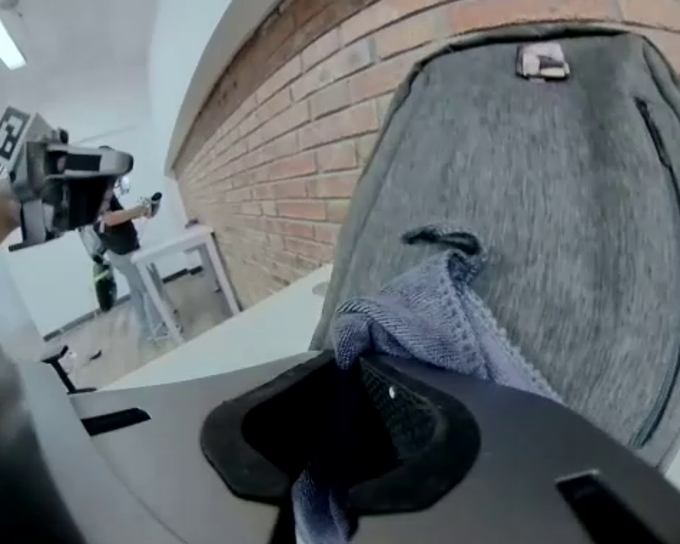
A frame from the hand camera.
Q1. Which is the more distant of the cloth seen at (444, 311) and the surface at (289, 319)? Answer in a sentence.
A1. Out of the cloth seen at (444, 311) and the surface at (289, 319), the one further from the camera is the surface at (289, 319).

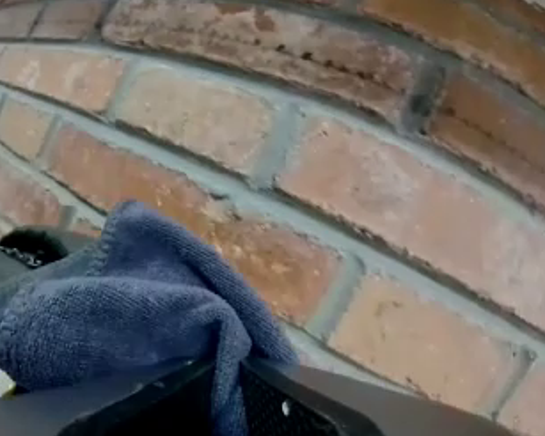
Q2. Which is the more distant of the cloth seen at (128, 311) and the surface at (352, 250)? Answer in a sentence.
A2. Out of the cloth seen at (128, 311) and the surface at (352, 250), the one further from the camera is the surface at (352, 250).

